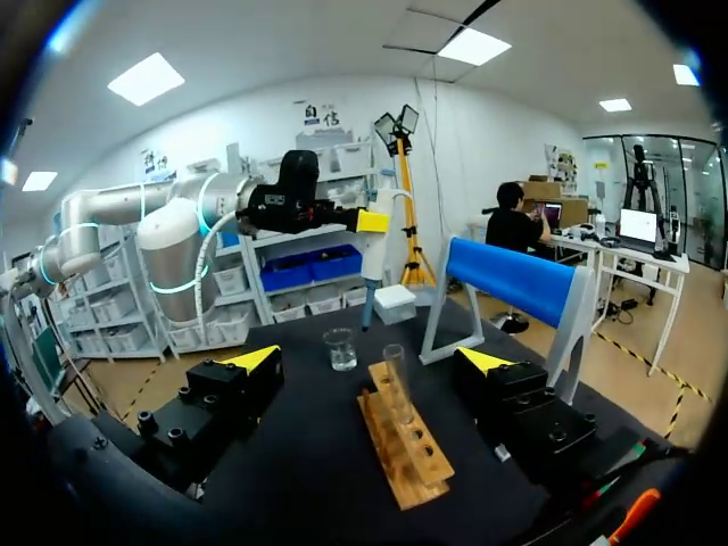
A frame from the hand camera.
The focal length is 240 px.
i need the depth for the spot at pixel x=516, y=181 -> 2.87 m.
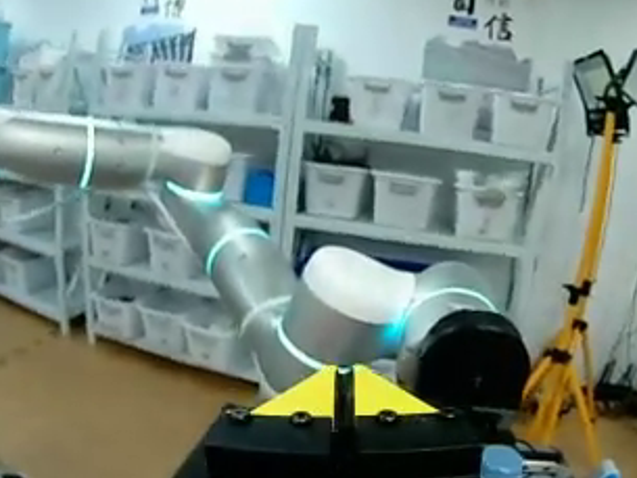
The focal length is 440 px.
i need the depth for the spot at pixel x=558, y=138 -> 1.68 m.
